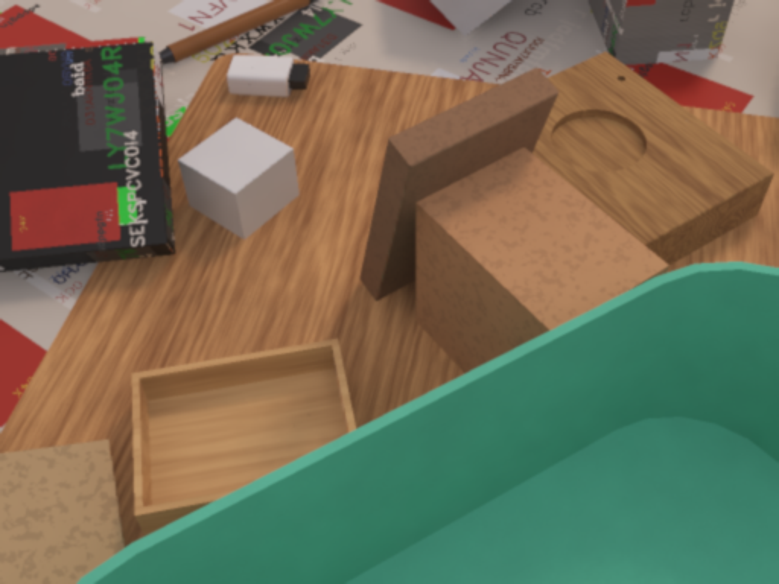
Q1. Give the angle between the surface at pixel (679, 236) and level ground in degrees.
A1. 89

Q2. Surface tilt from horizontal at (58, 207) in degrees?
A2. 29

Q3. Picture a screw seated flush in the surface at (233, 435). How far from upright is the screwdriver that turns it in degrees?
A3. 0

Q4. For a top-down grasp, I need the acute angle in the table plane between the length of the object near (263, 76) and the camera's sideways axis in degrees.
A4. 6

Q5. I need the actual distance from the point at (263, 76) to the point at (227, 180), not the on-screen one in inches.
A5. 3.8

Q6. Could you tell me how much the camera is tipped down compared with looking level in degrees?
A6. 50

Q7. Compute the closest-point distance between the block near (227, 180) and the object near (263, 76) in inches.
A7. 2.0

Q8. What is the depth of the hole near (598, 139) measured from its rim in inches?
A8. 0.2

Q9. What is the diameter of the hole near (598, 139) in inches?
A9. 1.7

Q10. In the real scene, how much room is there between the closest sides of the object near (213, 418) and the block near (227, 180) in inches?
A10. 3.0

